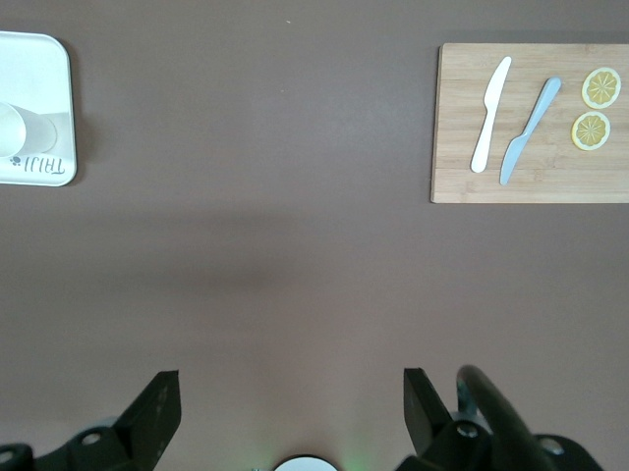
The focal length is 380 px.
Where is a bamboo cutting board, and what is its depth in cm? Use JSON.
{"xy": [555, 172], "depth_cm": 60.2}
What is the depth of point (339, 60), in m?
0.573
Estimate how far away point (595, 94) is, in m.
0.581
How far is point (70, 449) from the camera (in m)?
0.100
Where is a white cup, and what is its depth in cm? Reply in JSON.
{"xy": [27, 132], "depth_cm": 51.3}
